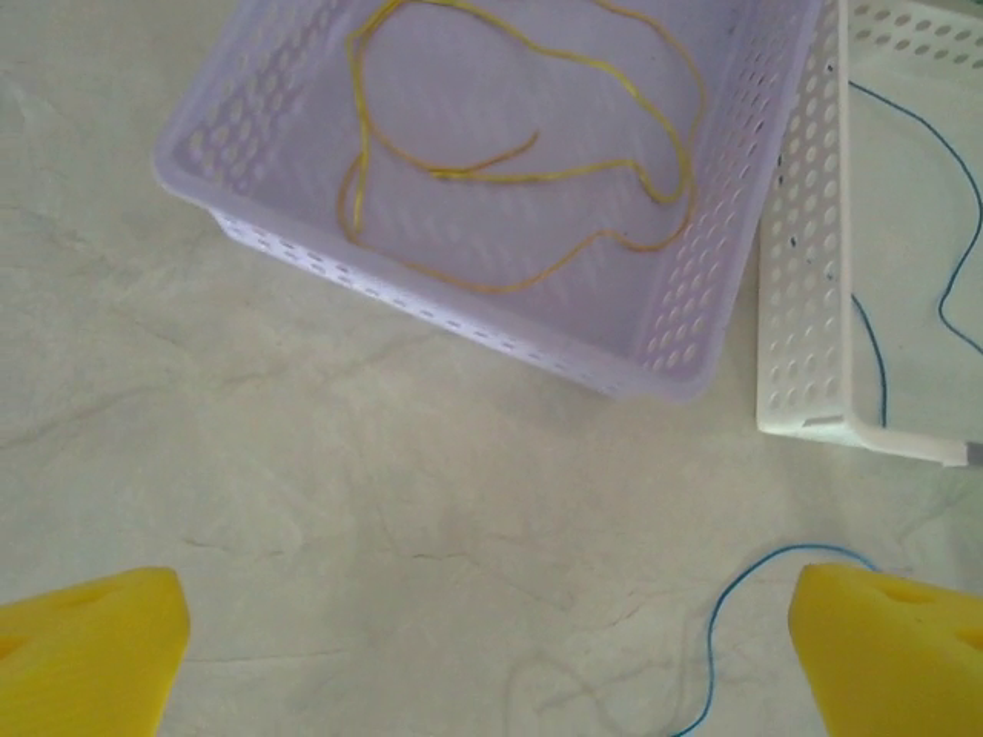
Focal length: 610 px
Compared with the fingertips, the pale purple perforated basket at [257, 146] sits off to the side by 12.0 centimetres to the left.
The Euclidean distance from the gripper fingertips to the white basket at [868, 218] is 41.1 centimetres.
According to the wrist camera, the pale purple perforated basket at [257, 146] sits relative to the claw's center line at 4.0 centimetres up.
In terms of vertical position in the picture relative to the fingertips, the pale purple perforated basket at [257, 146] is further up.
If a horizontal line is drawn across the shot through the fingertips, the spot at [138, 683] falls below it.
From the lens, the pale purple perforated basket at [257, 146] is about 31.8 centimetres away.
